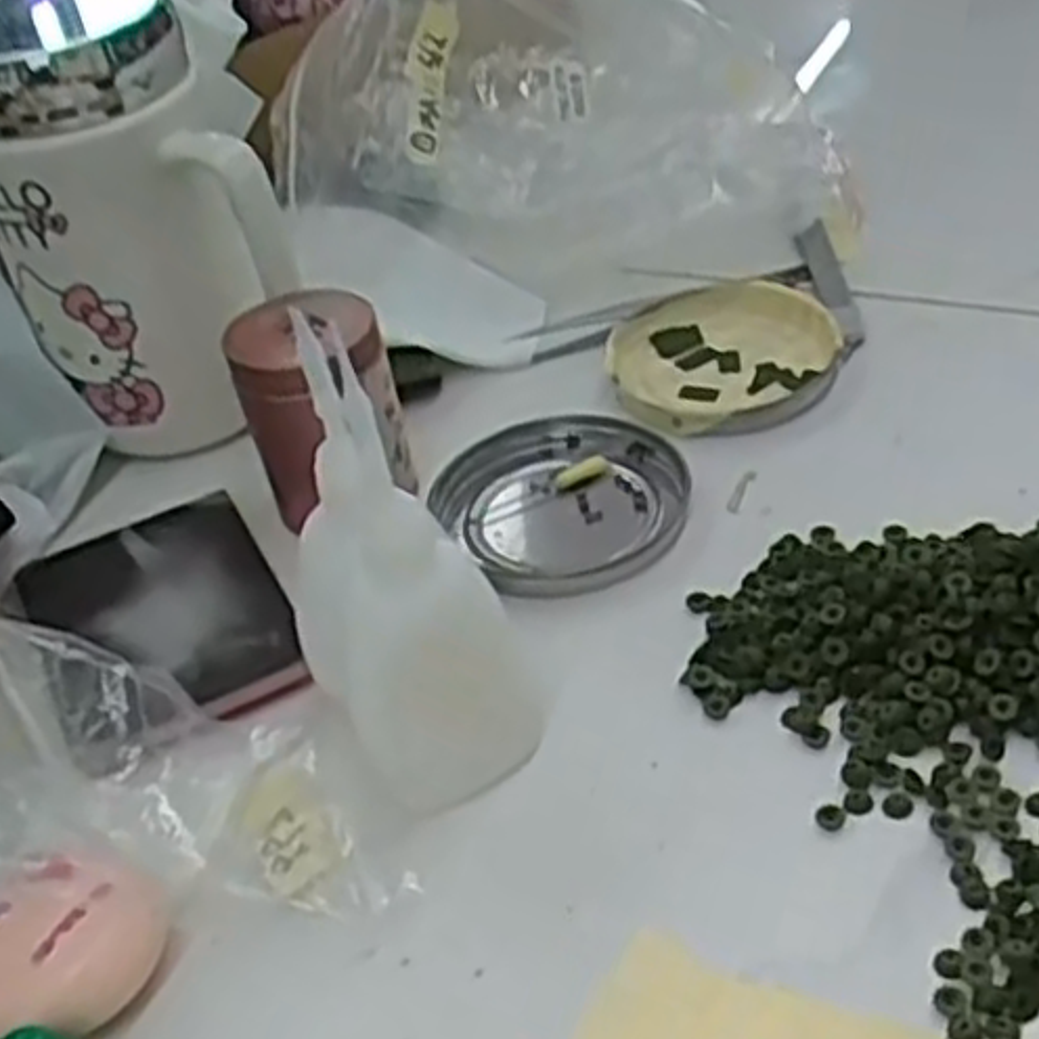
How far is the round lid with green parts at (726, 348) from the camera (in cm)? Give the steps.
Edges: (612, 384), (841, 330)
Real size ≈ 8.2 cm
Apparent size = √((841 - 612)² + (384 - 330)²) = 235 px
Focal length ≈ 1390 px
Distance = focal length × real size / apparent size = 1390 × 8.2 / 235 = 48.5 cm
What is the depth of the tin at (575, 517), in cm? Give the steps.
Edges: (427, 506), (689, 506)
Real size ≈ 8.2 cm
Apparent size = 689 - 427 = 262 px
Distance = focal length × real size / apparent size = 1390 × 8.2 / 262 = 43.5 cm
